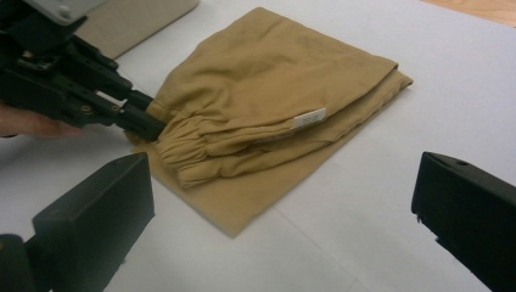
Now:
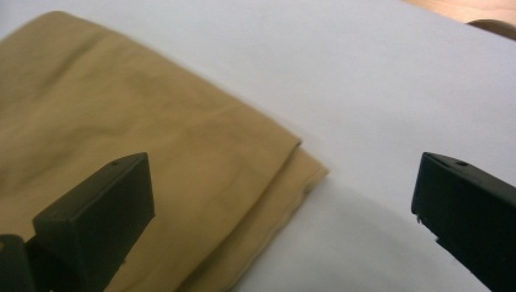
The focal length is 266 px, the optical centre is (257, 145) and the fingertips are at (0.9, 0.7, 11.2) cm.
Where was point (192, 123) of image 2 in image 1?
[336, 58]
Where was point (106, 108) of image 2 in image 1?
[288, 50]
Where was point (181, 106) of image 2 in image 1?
[329, 52]
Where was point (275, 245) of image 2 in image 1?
[373, 120]
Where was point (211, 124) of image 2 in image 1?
[346, 59]
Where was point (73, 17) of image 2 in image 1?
[268, 10]
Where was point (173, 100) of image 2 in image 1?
[324, 49]
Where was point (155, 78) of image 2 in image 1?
[313, 39]
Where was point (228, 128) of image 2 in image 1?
[356, 60]
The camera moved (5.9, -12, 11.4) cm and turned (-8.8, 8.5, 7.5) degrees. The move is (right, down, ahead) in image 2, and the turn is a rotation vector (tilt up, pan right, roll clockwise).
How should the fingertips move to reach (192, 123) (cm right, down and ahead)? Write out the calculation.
Same point in image 1: (336, 58)
Lens distortion: small
With the camera's turn undone = (336, 58) rotated by (8.8, -8.5, -7.5) degrees = (283, 6)
Disparity in y = 6 - 123 = -117 px
Pixels from centre = 6 - 145 = -139 px
Depth = (focal length · move down - pixels from centre · move ahead) / disparity = (266 · (-12) - (-139) · 11.4) / (-117) = (-3192 - (-1584.6)) / (-117) = -1607.4 / (-117) = 13.7 cm
Right of the camera = (x - centre x) · depth / focal length = (192 - 257) · 13.7 / 266 = -3.3 cm
Down from the camera = (y - centre y) · depth / focal length = (123 - 145) · 13.7 / 266 = -1.1 cm
Offset = (right, down, depth) - fingertips = (-3.3, -1.1, 13.7) - (0.9, 0.7, 11.2) = (-4.2, -1.8, 2.5) cm
If I closed now, would that point be between the fingertips? no
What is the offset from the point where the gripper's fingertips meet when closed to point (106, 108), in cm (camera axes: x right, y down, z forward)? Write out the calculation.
Same point in image 1: (288, 50)
Lens distortion: small
With the camera's turn undone = (288, 50) rotated by (8.8, -8.5, -7.5) degrees = (233, 0)
Disparity in x = 233 - 106 = 127 px
Pixels from centre = 233 - 257 = -24 px
Depth = (focal length · move right - pixels from centre · move ahead) / disparity = (266 · 5.9 - (-24) · 11.4) / 127 = (1569.4 - (-273.6)) / 127 = 1843 / 127 = 14.5 cm
Right of the camera = (x - centre x) · depth / focal length = (106 - 257) · 14.5 / 266 = -8.2 cm
Down from the camera = (y - centre y) · depth / focal length = (108 - 145) · 14.5 / 266 = -2.0 cm
Offset = (right, down, depth) - fingertips = (-8.2, -2.0, 14.5) - (0.9, 0.7, 11.2) = (-9.1, -2.7, 3.3) cm
If I closed now, would that point be between the fingertips? no
